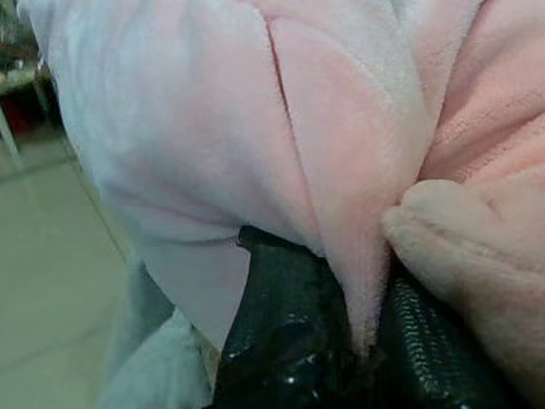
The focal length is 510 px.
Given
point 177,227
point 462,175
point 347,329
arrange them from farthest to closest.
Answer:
1. point 177,227
2. point 462,175
3. point 347,329

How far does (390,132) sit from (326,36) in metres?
0.02

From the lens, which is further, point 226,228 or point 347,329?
point 226,228

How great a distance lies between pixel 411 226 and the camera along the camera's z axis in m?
0.07

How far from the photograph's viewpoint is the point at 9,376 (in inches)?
38.30

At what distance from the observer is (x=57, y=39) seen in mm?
170

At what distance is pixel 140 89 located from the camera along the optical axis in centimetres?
10.7

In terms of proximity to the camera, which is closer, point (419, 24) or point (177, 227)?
point (419, 24)

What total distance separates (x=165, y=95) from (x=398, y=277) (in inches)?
2.27

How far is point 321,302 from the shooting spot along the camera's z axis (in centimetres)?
6.4

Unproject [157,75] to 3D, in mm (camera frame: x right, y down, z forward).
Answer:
(-22, -25, 101)

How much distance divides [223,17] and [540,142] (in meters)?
0.06

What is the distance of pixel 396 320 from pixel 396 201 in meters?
0.02

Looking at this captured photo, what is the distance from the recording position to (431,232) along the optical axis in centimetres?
6.4

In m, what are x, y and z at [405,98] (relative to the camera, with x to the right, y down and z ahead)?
(0.021, -0.017, 0.080)

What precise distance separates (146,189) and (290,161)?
0.05 meters

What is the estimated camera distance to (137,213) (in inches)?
5.12

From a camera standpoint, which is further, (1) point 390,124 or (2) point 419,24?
(2) point 419,24

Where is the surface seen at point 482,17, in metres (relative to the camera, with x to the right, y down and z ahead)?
(0.043, -0.038, 0.100)

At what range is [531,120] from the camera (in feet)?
0.29

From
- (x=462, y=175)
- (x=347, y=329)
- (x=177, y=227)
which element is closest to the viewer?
(x=347, y=329)

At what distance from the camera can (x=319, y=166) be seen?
0.07 meters

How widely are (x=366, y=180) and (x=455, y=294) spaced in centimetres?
1.9
